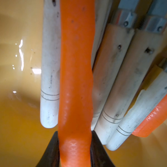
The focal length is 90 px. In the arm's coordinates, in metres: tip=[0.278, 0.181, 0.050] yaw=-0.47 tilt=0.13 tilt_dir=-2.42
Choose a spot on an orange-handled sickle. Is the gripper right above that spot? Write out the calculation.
Orange-handled sickle: at (75, 72)
Going straight down, the gripper lands at: (74, 136)
Gap right in the image: about 0.000 m
Gap up in the image: about 0.067 m
Image right, in the arm's axes = (cos(yaw), sin(yaw)) = (cos(-0.47), sin(-0.47)) = (0.892, -0.453)
Image up, in the arm's axes = (-sin(yaw), cos(yaw)) = (0.453, 0.892)
Move = gap right * image right + gap up * image up = 0.000 * (0.892, -0.453) + 0.067 * (0.453, 0.892) = (0.030, 0.060) m
New position = tip + move = (0.278, 0.181) + (0.030, 0.060) = (0.308, 0.241) m
Distance to move = sqrt(0.030^2 + 0.060^2) = 0.067 m
Lined up (within 0.02 m)? 0.067 >= 0.02, so no
